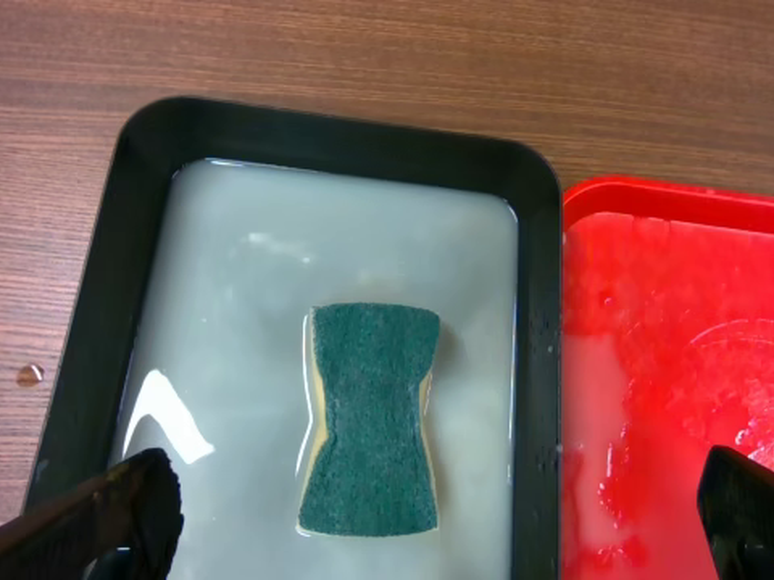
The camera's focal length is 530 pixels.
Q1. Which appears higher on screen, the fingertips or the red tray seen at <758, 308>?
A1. The red tray seen at <758, 308>.

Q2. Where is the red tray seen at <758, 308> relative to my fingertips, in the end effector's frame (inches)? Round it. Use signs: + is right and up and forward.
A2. [+7, -2, +7]

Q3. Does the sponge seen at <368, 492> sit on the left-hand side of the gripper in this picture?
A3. Yes.

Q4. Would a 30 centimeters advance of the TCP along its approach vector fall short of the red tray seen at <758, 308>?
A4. No.

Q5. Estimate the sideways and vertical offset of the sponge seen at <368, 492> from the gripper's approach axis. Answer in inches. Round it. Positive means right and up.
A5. [-1, -3]

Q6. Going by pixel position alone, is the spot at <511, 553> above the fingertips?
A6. No.

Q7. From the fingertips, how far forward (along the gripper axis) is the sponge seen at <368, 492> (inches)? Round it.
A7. 3

